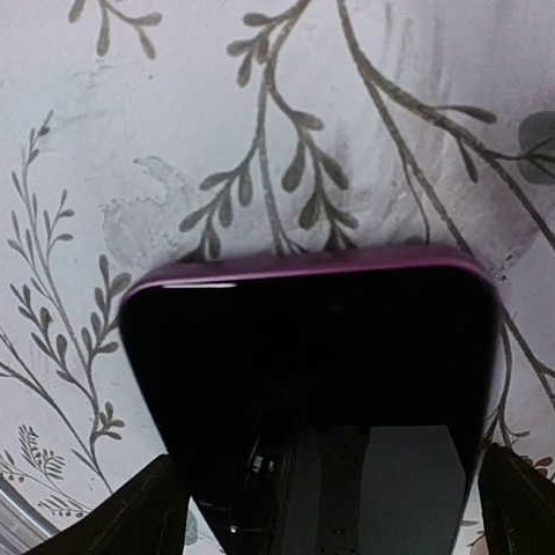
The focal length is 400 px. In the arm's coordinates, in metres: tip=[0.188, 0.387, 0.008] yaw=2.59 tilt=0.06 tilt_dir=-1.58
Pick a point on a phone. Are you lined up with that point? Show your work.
Phone: at (315, 386)
Going straight down, the gripper lands at: (333, 476)
Offset right in the image ≈ -0.002 m
Offset up in the image ≈ 0.033 m
Image right, in the arm's axes = (cos(yaw), sin(yaw)) = (cos(2.59), sin(2.59)) = (-0.852, 0.524)
Image up, in the arm's axes = (-sin(yaw), cos(yaw)) = (-0.524, -0.852)
Move = offset right * image right + offset up * image up = -0.002 * (-0.852, 0.524) + 0.033 * (-0.524, -0.852) = (-0.016, -0.029) m
Goal = tip + move = (0.188, 0.387) + (-0.016, -0.029) = (0.172, 0.358) m
Length of the move = sqrt((-0.016)^2 + (-0.029)^2) = 0.033 m
Lined up (within 0.02 m)? 0.033 >= 0.02, so no
